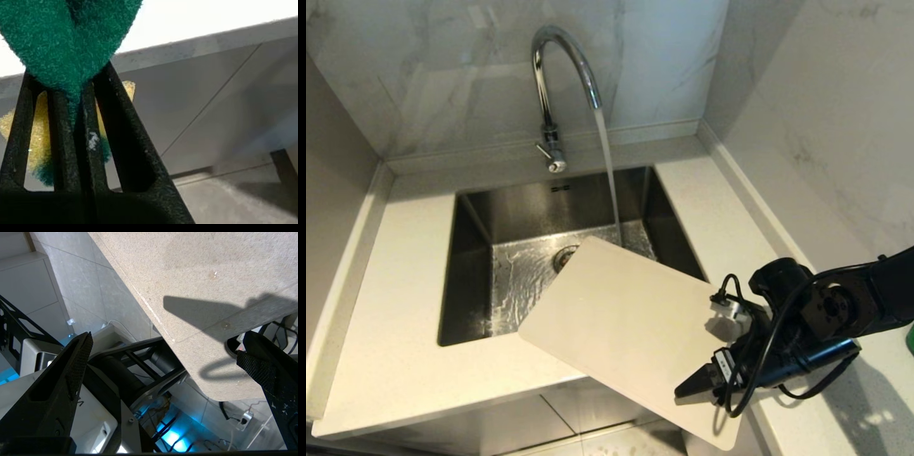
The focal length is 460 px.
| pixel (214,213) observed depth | 123cm |
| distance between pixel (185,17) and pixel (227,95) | 27cm |
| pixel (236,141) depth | 98cm |
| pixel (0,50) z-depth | 34cm |
